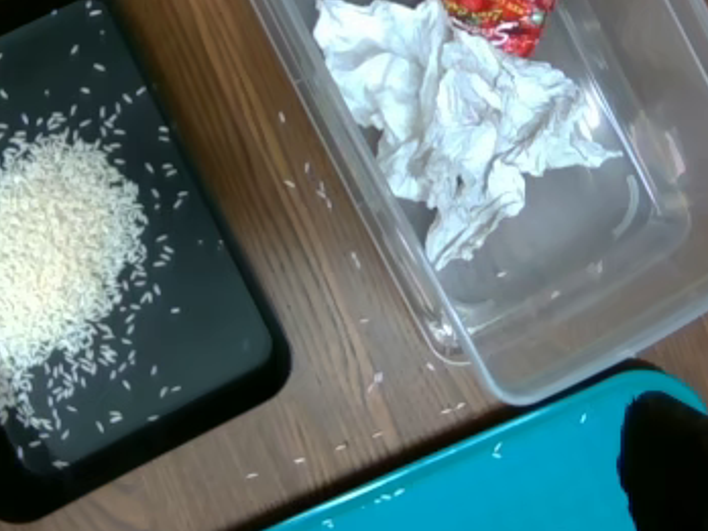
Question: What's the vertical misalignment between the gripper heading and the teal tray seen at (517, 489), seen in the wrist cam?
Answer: 28.3 centimeters down in the tool frame.

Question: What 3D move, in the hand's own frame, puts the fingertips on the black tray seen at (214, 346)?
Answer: It's 5.8 centimeters left, 19.3 centimeters down and 24.8 centimeters forward.

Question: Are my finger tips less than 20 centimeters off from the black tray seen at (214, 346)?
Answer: Nope.

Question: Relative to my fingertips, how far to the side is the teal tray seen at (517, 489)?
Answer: About 13.1 centimeters right, I think.

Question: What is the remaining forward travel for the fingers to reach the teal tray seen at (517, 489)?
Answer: It's 21.8 centimeters.

